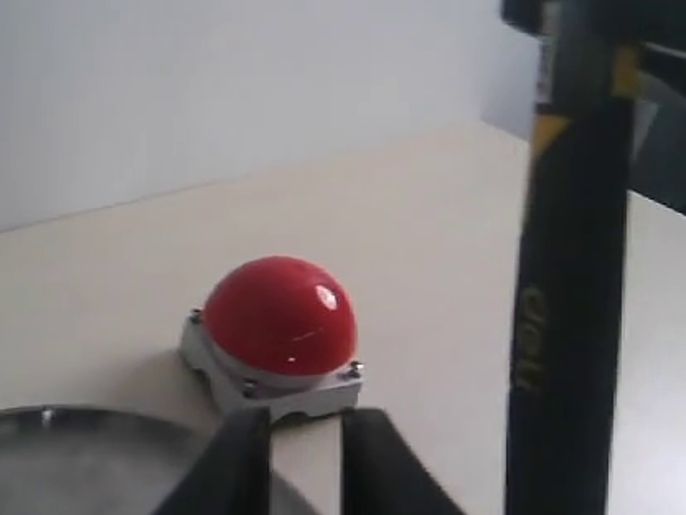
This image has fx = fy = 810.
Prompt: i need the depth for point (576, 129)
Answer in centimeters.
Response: Roughly 17 cm

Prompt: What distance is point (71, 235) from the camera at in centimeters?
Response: Roughly 58 cm

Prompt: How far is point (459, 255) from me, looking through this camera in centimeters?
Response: Roughly 69 cm

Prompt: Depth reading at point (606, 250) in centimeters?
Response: Roughly 17 cm

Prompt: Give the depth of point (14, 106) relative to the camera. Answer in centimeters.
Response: Roughly 52 cm

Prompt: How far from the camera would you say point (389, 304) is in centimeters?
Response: Roughly 59 cm

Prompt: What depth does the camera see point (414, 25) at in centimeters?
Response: Roughly 80 cm

